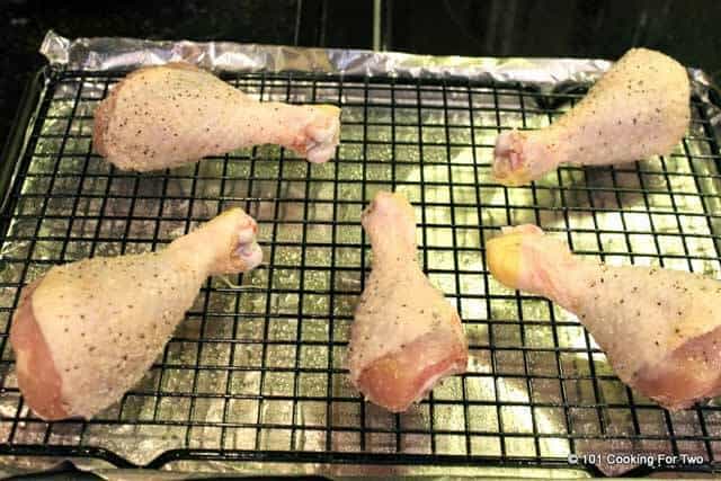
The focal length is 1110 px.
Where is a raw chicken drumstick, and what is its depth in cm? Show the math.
Pixel: (116, 317)
Opposite edges: (19, 384), (251, 220)
Apparent size = sqrt((251 - 19)^2 + (384 - 220)^2) = 284 px
Real size ≈ 12.8 cm
Distance from the camera = focal length * real size / apparent size = 1110 * 12.8 / 284 = 50.0 cm
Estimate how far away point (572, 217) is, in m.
0.605
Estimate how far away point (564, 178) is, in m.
0.623
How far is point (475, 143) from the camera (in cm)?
63.5
